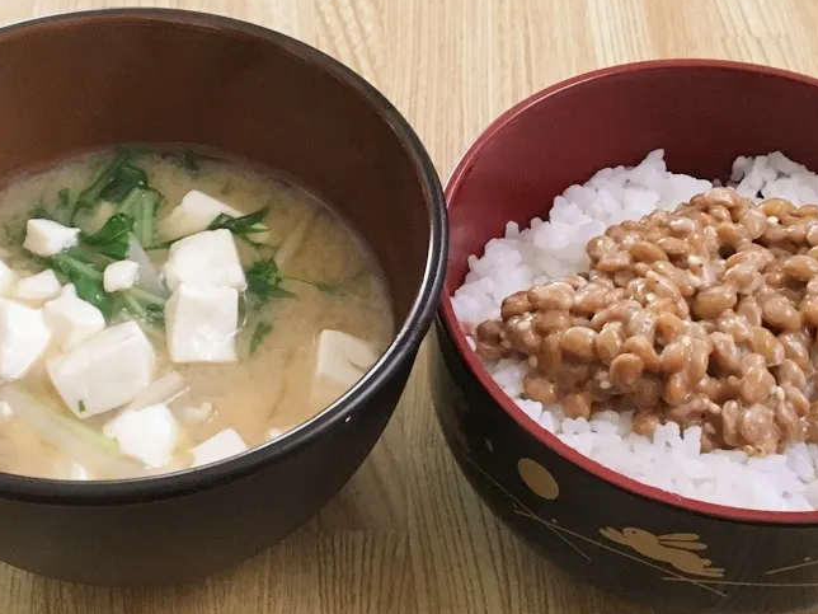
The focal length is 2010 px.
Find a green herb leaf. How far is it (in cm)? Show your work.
Location: (111, 184)
Edge pixels: (73, 214), (136, 165)
Span in the image = sqrt((136 - 73)**2 + (214 - 165)**2) = 80 px
Physical span ~ 1.6 cm
Depth = focal length * physical span / span in the image = 2010 * 1.6 / 80 = 40.2 cm
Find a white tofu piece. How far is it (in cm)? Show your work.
Location: (104, 370)
Edge pixels: (60, 395), (151, 343)
Span in the image = sqrt((151 - 60)**2 + (395 - 343)**2) = 105 px
Physical span ~ 1.9 cm
Depth = focal length * physical span / span in the image = 2010 * 1.9 / 105 = 36.4 cm
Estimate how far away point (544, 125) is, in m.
0.403
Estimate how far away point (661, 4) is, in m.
0.503
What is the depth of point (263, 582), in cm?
38.0
